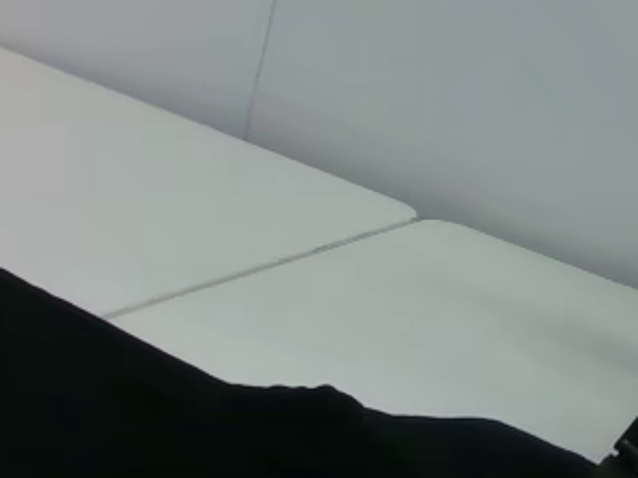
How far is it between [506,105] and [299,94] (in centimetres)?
16.9

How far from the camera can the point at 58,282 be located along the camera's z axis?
0.663 m

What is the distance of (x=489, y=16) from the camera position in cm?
95.0

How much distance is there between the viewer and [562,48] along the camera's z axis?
3.055 feet

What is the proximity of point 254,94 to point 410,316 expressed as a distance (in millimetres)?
350

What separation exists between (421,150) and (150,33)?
253 mm

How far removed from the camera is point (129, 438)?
518 mm

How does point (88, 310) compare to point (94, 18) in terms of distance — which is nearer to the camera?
point (88, 310)

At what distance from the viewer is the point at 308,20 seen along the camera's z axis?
101.0 centimetres

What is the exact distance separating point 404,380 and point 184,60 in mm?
486

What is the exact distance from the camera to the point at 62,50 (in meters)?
1.106

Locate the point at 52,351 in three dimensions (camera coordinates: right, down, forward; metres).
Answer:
(-0.118, 0.050, 0.579)

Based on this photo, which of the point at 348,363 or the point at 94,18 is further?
the point at 94,18

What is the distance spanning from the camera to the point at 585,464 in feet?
1.947

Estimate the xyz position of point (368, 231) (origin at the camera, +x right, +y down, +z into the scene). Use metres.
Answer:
(0.033, -0.005, 0.880)

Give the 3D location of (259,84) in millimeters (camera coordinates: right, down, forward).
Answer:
(-48, -124, 1035)

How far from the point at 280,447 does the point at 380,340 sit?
0.172m

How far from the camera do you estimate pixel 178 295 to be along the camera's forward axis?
2.248 feet

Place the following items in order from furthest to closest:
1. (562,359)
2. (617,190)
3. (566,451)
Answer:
(617,190)
(562,359)
(566,451)

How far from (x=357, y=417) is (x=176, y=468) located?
0.094 metres

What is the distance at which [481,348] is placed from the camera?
2.376ft

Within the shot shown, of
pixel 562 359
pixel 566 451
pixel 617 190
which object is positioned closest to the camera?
pixel 566 451
